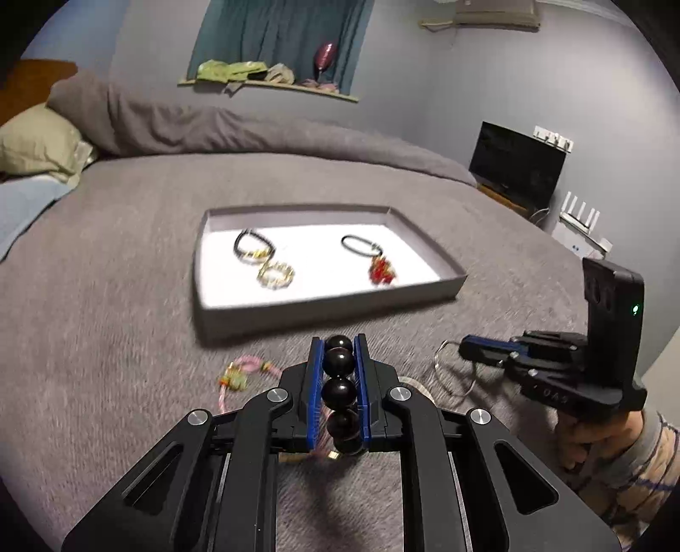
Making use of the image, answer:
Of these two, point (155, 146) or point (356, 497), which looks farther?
point (155, 146)

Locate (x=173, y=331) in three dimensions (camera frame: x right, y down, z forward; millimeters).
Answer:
(-141, 44, 187)

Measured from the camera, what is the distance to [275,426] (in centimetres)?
6.4

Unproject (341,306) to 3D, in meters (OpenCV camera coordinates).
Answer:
(0.001, 0.022, 0.227)

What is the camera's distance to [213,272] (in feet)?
0.845

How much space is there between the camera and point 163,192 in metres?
0.410

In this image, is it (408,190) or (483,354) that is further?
(408,190)

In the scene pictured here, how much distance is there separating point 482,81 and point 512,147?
2.639 ft

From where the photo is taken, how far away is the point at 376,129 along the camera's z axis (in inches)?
93.24

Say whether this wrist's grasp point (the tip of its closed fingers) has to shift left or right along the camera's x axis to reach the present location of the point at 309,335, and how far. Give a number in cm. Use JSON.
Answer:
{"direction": "left", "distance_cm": 2.6}

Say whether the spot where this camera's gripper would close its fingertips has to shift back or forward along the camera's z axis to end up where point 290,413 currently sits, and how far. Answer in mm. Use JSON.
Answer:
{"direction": "back", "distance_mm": 60}

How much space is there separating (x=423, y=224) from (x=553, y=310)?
11.84 inches

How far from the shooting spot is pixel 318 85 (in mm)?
2109

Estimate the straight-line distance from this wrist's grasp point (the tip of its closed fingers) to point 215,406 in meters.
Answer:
0.098

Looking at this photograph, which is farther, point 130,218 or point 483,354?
point 130,218

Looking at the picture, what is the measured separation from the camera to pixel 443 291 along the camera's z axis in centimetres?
28.9

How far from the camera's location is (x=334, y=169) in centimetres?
73.3

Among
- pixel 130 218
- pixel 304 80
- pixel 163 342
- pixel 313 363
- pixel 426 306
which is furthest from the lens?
pixel 304 80

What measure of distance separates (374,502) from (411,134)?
2.951 m

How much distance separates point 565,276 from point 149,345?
0.784 meters

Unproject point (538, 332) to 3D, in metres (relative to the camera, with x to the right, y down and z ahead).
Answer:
(0.191, 0.050, 0.196)

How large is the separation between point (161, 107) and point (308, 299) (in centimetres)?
88.2

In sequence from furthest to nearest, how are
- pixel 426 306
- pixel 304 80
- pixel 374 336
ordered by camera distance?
1. pixel 304 80
2. pixel 426 306
3. pixel 374 336

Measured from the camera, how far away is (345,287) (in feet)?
0.937

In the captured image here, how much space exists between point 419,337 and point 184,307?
0.739 feet

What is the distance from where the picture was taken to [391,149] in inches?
37.38

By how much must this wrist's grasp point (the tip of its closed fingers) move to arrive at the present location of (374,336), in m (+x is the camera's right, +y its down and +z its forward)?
(0.032, 0.017, 0.104)
